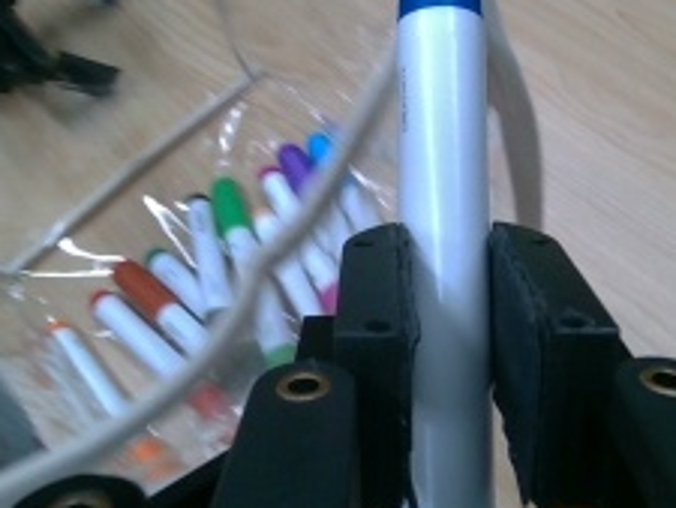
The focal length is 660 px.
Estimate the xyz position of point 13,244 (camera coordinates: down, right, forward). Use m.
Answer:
(-0.006, -0.192, 0.405)

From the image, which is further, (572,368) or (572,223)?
(572,223)

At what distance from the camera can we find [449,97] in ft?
0.361

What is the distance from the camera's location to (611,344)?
0.072 metres

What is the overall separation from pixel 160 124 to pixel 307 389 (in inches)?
15.28

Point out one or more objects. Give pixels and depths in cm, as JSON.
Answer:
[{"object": "markers", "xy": [205, 263], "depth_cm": 35.0}]

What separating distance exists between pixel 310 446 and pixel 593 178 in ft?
1.072

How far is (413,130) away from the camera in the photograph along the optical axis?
0.374ft

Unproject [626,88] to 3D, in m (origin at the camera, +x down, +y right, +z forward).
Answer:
(-0.098, 0.172, 0.372)

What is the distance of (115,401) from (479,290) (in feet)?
0.882

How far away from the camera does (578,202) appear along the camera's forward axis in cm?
34.5

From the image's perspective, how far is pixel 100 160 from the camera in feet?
1.390

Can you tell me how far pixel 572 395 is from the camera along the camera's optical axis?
0.242ft

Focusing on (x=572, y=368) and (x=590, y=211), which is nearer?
(x=572, y=368)

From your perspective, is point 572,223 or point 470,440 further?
point 572,223

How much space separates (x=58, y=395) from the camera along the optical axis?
0.352m

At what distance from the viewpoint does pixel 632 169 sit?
34.7 cm

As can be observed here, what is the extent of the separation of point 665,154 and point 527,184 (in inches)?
6.69
